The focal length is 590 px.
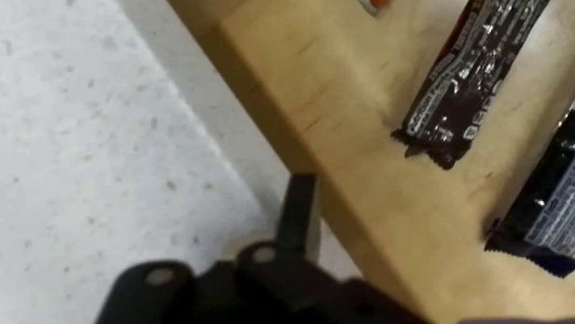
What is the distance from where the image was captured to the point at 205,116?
170mm

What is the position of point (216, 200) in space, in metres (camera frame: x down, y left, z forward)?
(0.010, 0.019, 0.166)

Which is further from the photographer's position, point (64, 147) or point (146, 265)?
point (64, 147)

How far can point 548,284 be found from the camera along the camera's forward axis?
0.29 metres

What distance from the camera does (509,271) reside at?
0.29m

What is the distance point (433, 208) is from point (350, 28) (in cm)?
10.3

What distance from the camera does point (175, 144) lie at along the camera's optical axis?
0.17m

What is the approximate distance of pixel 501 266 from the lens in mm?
293

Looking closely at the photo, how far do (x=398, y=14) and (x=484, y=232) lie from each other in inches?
4.71

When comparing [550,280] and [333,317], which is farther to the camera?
[550,280]

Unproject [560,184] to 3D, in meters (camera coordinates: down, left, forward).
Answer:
(0.011, -0.127, 0.263)

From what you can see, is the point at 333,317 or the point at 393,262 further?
the point at 393,262

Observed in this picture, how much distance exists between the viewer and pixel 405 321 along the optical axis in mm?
87

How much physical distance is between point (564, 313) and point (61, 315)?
0.23m

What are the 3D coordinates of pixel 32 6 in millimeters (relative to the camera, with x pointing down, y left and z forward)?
(-44, 71, 175)

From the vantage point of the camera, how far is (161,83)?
16.6 centimetres

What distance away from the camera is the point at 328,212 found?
1.038ft

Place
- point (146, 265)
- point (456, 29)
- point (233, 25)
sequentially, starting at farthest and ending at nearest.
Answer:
point (233, 25), point (456, 29), point (146, 265)

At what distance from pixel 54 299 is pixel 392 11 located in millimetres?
200

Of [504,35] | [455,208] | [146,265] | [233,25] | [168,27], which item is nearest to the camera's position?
[146,265]

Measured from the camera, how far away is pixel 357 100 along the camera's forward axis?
1.000ft

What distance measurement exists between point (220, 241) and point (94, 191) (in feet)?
0.13

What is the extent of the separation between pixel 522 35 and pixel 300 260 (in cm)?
18.8
